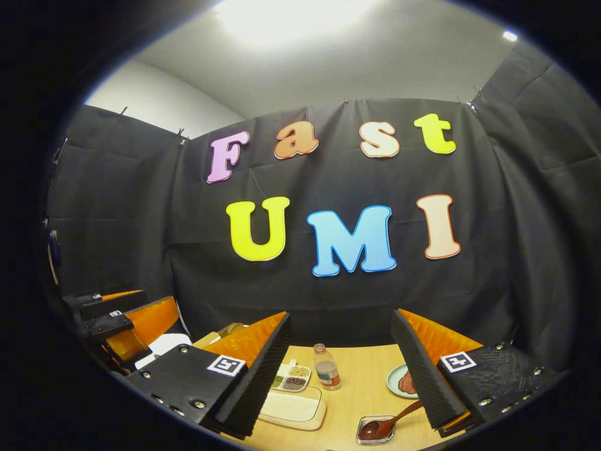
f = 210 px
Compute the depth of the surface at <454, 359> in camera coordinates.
From where the picture was taken, the surface at <454, 359> is about 4.9 centimeters away.

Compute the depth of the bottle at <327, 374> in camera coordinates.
From where the picture was taken, the bottle at <327, 374> is about 38.5 centimeters away.

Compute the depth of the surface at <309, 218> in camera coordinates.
From where the picture was taken, the surface at <309, 218> is about 82.9 centimeters away.

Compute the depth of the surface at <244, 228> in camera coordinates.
From where the picture was taken, the surface at <244, 228> is about 89.9 centimeters away.

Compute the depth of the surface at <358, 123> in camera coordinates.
From where the picture was taken, the surface at <358, 123> is about 85.0 centimeters away.

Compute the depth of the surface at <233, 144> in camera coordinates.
From where the picture was taken, the surface at <233, 144> is about 100.9 centimeters away.

